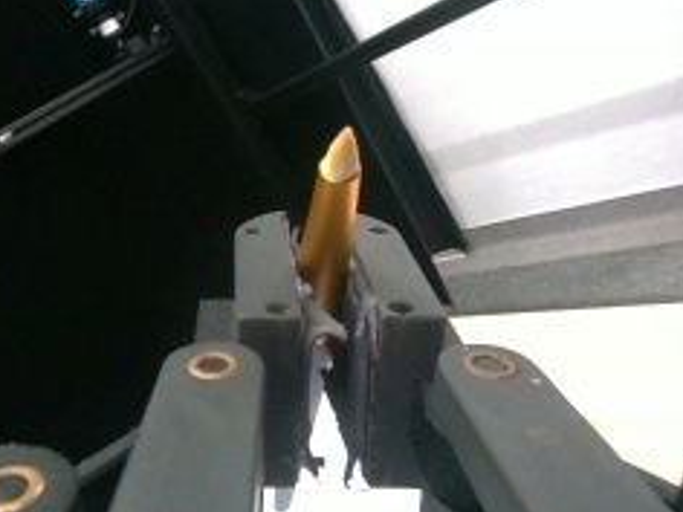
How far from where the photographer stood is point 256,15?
1.411m

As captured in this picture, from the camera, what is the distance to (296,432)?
0.084 m

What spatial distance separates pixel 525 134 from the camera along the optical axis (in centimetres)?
180.6

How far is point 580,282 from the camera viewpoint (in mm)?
1688

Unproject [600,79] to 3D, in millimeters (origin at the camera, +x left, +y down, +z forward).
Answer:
(-626, -435, 1630)

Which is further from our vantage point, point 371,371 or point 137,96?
point 137,96

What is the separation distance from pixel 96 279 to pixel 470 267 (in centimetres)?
116.5

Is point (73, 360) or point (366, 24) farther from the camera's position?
point (366, 24)

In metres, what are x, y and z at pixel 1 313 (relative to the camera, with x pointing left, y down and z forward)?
(0.663, 0.114, 1.150)

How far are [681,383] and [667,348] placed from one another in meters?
0.035

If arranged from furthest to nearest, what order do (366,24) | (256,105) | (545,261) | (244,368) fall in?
(545,261) > (366,24) > (256,105) > (244,368)

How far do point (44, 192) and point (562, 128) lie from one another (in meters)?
1.313

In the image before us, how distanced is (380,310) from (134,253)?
136.7 centimetres

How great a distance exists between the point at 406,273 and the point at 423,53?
1.805m

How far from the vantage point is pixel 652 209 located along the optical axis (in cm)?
176.8

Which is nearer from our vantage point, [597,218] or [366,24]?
[366,24]

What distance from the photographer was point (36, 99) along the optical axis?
1247mm

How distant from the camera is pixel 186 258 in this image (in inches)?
57.45

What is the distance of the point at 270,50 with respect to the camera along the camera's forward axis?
57.04 inches

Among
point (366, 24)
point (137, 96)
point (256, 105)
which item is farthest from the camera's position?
point (366, 24)

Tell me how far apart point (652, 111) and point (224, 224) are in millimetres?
1077

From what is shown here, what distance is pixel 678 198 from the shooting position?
172.3 cm

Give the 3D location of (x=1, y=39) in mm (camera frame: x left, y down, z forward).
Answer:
(703, -451, 1205)
